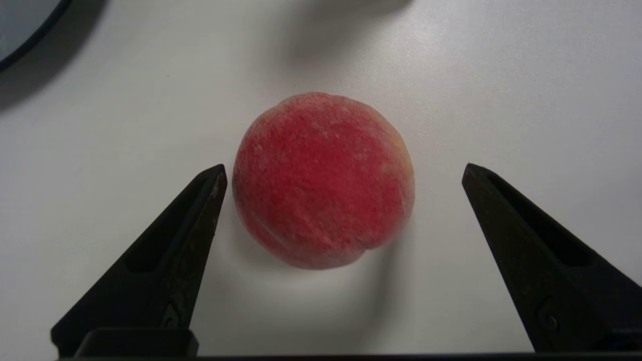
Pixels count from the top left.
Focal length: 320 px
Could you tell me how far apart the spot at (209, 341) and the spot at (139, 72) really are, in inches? ~6.1 in
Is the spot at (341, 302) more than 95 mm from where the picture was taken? yes
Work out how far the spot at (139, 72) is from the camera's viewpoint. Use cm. ~17.2 cm
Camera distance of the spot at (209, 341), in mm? ~184 mm
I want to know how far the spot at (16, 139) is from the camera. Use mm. ~176 mm
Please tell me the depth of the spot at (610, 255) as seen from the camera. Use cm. ~18.0 cm
